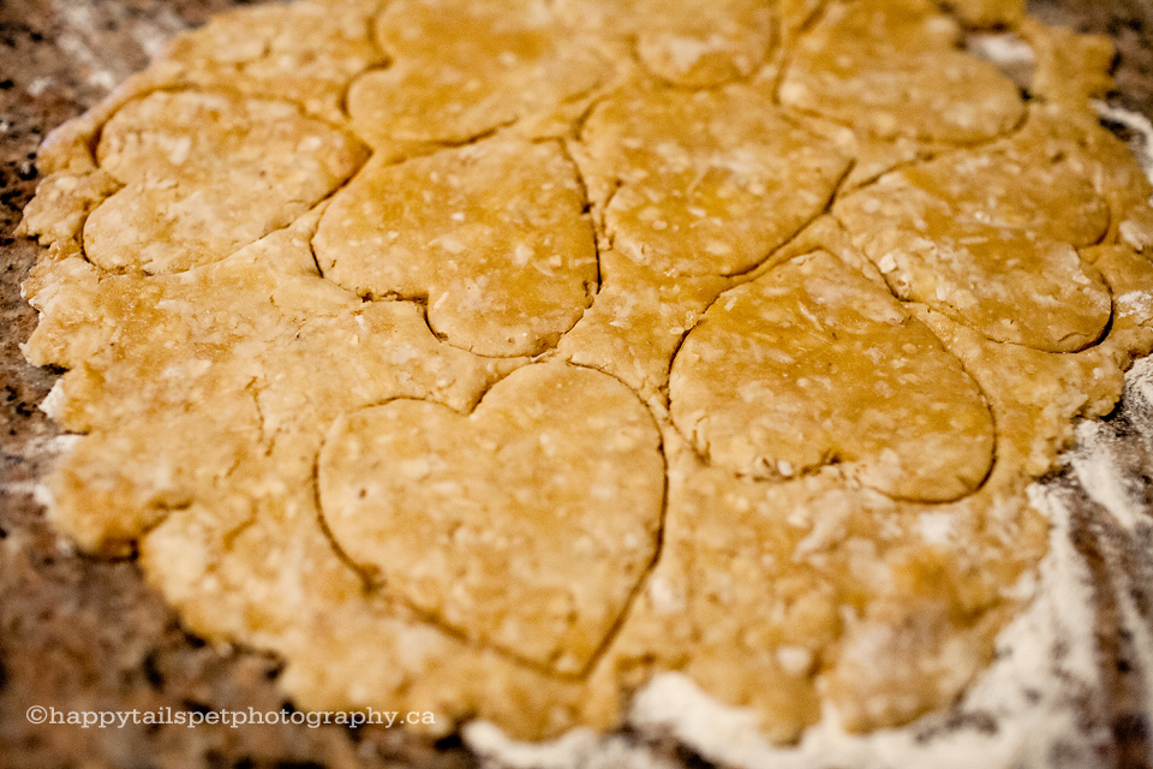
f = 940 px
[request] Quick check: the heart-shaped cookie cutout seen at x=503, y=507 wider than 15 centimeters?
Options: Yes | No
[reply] No
